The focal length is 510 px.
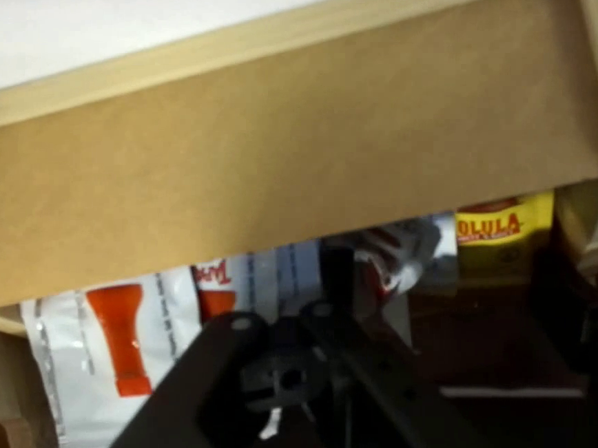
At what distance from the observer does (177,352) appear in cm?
12.5

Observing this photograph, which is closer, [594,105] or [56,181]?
[594,105]

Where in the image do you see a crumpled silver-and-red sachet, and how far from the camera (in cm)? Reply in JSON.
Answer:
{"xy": [400, 250], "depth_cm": 12.5}

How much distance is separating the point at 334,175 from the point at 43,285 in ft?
0.239

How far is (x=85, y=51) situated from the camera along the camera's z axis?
0.362 ft

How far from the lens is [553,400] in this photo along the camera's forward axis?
90 mm

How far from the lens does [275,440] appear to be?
215mm

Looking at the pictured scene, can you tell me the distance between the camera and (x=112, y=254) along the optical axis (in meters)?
0.120

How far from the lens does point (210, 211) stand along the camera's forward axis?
114mm

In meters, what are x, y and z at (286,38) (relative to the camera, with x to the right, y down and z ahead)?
(-0.003, -0.039, 0.107)

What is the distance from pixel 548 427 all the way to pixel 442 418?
0.023m

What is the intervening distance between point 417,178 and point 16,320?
10.7cm

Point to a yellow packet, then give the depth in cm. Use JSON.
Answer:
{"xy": [504, 231], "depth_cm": 13.2}

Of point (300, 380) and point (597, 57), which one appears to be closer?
point (597, 57)

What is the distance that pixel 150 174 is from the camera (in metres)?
0.117

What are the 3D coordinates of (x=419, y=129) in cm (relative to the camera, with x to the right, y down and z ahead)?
(2.5, -2.0, 10.4)

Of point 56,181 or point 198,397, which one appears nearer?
point 198,397

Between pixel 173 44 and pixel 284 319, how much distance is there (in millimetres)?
68

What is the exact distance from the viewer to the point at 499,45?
100 mm
